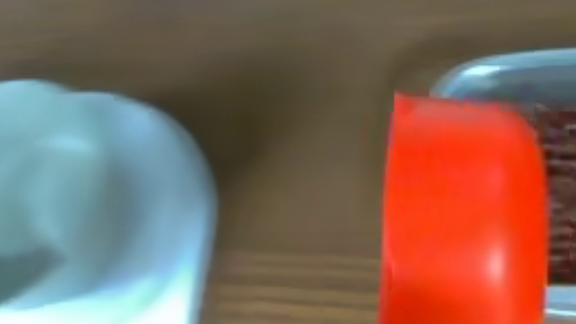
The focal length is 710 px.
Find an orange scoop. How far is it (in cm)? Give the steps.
Pixel: (465, 167)
Opposite edges: (385, 251), (547, 261)
Size in pixels = √((547 − 385)² + (261 − 251)²) = 162 px
Real size ≈ 2.4 cm
Distance from the camera = focal length × real size ÷ size in pixels = 710 × 2.4 ÷ 162 = 10.5 cm
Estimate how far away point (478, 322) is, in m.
0.097
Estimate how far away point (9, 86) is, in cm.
35.9
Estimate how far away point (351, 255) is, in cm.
38.6
